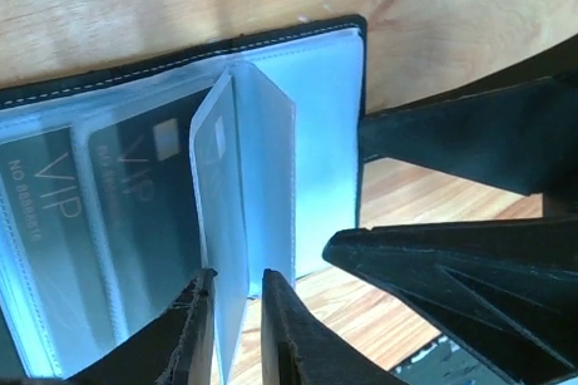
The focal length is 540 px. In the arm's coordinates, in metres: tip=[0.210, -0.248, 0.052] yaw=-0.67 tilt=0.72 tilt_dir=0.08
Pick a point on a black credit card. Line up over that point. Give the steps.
Black credit card: pixel (137, 149)
Spot straight below the gripper: (169, 222)
Gap right in the picture ≈ -0.010 m
Gap up in the picture ≈ 0.027 m
Picture right, in the arm's axes = (cos(yaw), sin(yaw)) = (cos(-0.67), sin(-0.67)) = (0.784, -0.621)
Picture up, in the arm's axes = (-sin(yaw), cos(yaw)) = (0.621, 0.784)
Move = gap right × picture right + gap up × picture up = -0.010 × (0.784, -0.621) + 0.027 × (0.621, 0.784) = (0.009, 0.027) m
Goal = tip + move = (0.210, -0.248) + (0.009, 0.027) = (0.219, -0.221) m
Distance to move = √(0.009² + 0.027²) = 0.028 m
Lined up before the move (within 0.02 m)? 0.028 ≥ 0.02, so no
